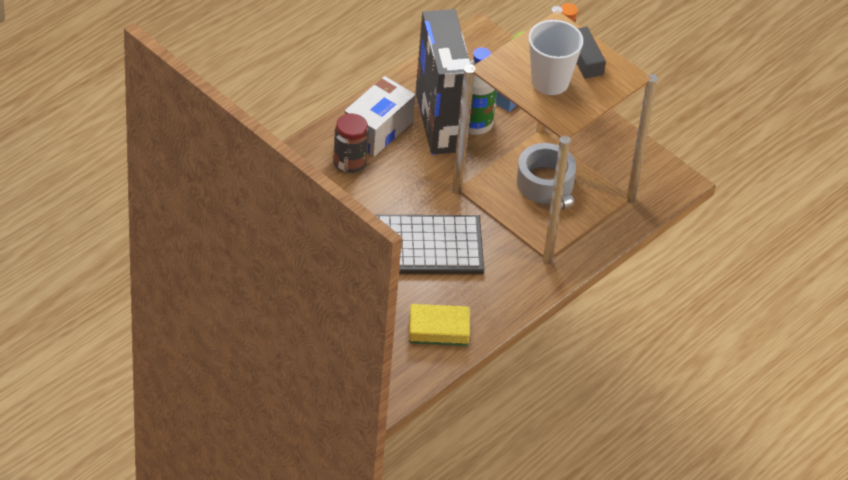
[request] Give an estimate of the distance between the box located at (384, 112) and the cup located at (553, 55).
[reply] 0.40 meters
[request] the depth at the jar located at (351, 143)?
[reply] 4.87 meters
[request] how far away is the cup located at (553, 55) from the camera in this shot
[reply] 4.69 meters
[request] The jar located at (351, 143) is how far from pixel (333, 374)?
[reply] 0.53 meters
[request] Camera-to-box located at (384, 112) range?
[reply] 4.94 meters
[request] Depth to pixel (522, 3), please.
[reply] 6.41 meters
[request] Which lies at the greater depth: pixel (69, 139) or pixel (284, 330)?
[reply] pixel (69, 139)
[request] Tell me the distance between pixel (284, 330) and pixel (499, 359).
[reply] 1.20 meters
